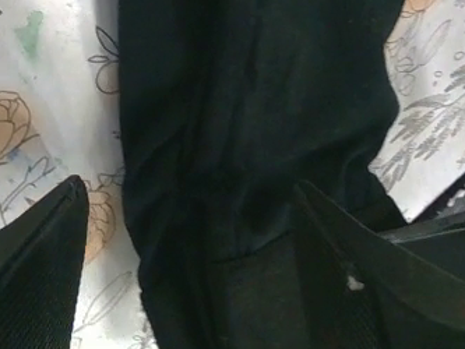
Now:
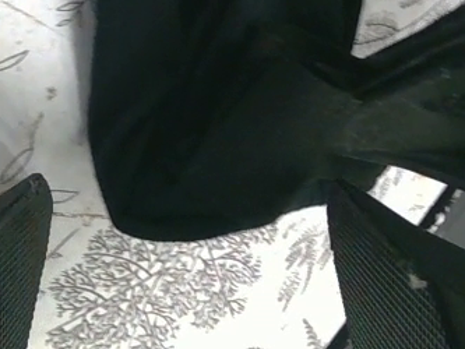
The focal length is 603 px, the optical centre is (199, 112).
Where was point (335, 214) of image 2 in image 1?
on the gripper
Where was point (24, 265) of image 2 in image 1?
on the gripper
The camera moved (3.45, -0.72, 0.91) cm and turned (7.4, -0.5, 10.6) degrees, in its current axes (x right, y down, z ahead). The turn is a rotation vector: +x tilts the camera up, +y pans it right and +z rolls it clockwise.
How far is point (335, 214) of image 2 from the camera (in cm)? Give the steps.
Same point in image 1: it moves with the camera, so can't triangulate
Estimated depth: about 14.2 cm
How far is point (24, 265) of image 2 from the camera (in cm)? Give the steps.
Same point in image 1: it moves with the camera, so can't triangulate
Estimated depth: about 12.7 cm
